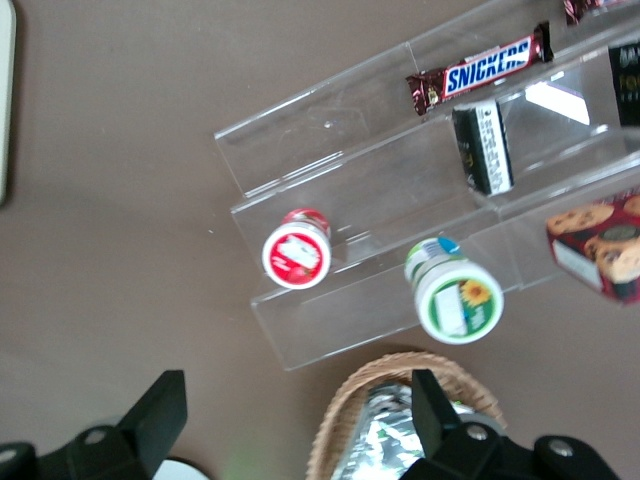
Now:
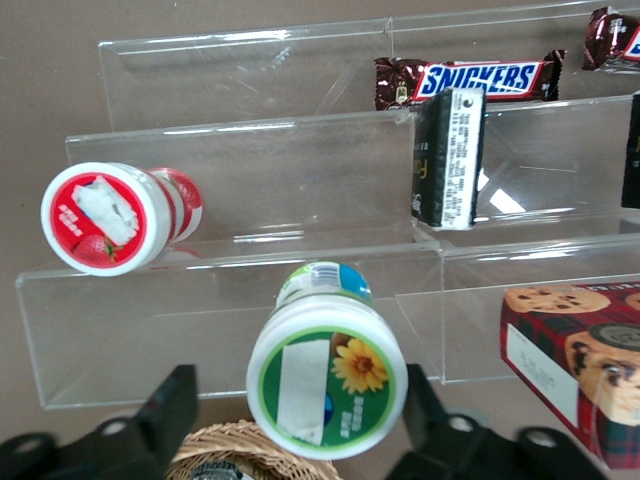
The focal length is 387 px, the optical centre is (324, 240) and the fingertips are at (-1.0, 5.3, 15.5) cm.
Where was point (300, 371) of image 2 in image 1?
[446, 303]
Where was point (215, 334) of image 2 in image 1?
[372, 302]
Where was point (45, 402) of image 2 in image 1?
[288, 366]
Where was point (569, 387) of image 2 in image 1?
[593, 269]
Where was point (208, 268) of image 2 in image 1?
[357, 264]
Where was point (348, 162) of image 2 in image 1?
[414, 164]
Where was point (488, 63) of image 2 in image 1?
[491, 51]
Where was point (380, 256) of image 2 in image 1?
[459, 224]
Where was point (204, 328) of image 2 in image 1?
[364, 300]
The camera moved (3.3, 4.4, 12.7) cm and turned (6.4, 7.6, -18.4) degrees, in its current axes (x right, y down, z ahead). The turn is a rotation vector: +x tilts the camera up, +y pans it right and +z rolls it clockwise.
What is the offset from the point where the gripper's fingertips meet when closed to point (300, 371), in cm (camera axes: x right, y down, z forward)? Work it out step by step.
Same point in image 1: (446, 303)
Lens distortion: small
With the camera's turn undone = (446, 303) rotated by (-6.4, -7.6, 18.4) degrees = (362, 373)
Parallax in x = 362 - 300 = 62 px
Pixels from centre = 362 - 324 = 38 px
Depth = (focal length × move right - pixels from centre × move ahead) / parallax = (387 × 3.3 - 38 × 12.7) / 62 = (1277.1 - 482.6) / 62 = 794.5 / 62 = 12.8 cm
Right of the camera = (x - centre x) × depth / focal length = (300 - 324) × 12.8 / 387 = -0.8 cm
Down from the camera = (y - centre y) × depth / focal length = (371 - 240) × 12.8 / 387 = 4.3 cm
From the fingertips = (right, down, depth) - fingertips = (-0.8, 4.3, 12.8) - (-1.0, 5.3, 15.5) = (0.2, -1.0, -2.7) cm
Between the fingers? maybe
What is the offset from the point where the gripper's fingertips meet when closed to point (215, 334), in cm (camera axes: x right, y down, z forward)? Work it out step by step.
Same point in image 1: (372, 302)
Lens distortion: small
With the camera's turn undone = (372, 302) rotated by (-6.4, -7.6, 18.4) degrees = (292, 350)
Parallax in x = 292 - 215 = 77 px
Pixels from centre = 292 - 324 = -32 px
Depth = (focal length × move right - pixels from centre × move ahead) / parallax = (387 × 3.3 - (-32) × 12.7) / 77 = (1277.1 - (-406.4)) / 77 = 1683.5 / 77 = 21.9 cm
Right of the camera = (x - centre x) × depth / focal length = (215 - 324) × 21.9 / 387 = -6.2 cm
Down from the camera = (y - centre y) × depth / focal length = (334 - 240) × 21.9 / 387 = 5.3 cm
From the fingertips = (right, down, depth) - fingertips = (-6.2, 5.3, 21.9) - (-1.0, 5.3, 15.5) = (-5.2, 0.0, 6.4) cm
Between the fingers? no
